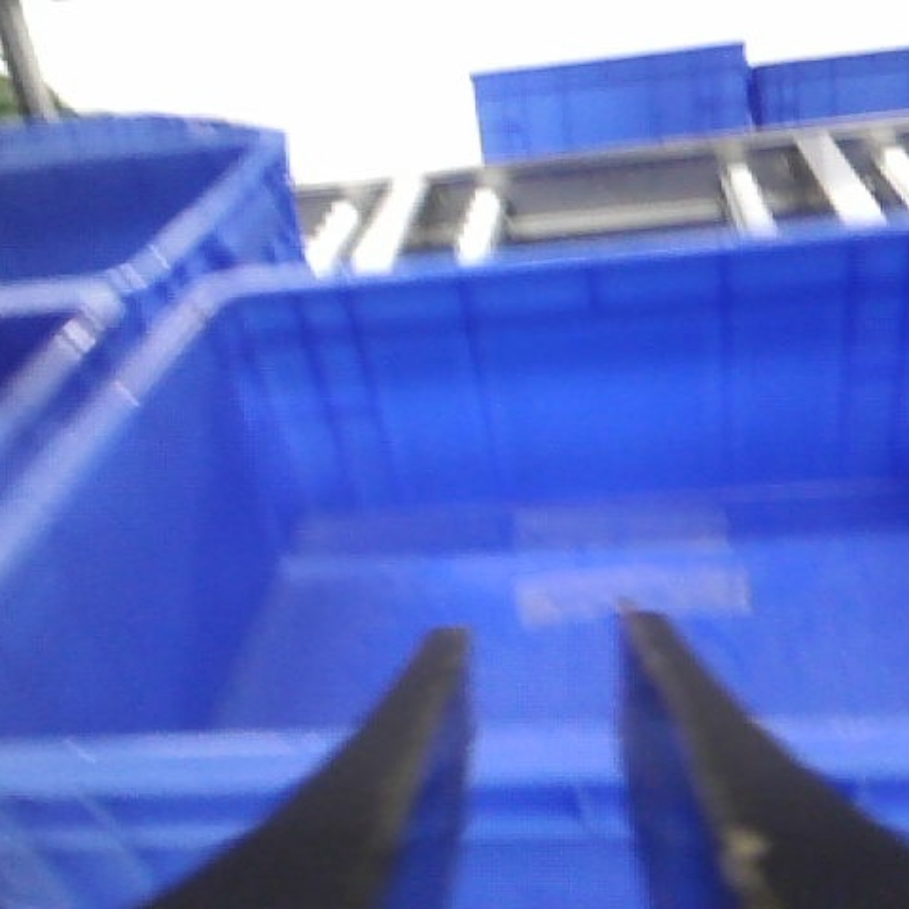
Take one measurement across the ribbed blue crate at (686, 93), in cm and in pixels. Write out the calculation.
Real size ≈ 43.1 cm
Opposite edges: (477, 119), (746, 87)
Apparent size = √((746 − 477)² + (119 − 87)²) = 271 px
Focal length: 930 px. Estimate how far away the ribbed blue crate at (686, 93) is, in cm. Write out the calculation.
Distance = focal length × real size / apparent size = 930 × 43.1 / 271 = 147.9 cm
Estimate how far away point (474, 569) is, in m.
0.54
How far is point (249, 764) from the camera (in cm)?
24.3
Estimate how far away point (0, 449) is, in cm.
41.1
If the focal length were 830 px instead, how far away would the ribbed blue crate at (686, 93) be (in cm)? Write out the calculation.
Distance = focal length × real size / apparent size = 830 × 43.1 / 271 = 132.0 cm
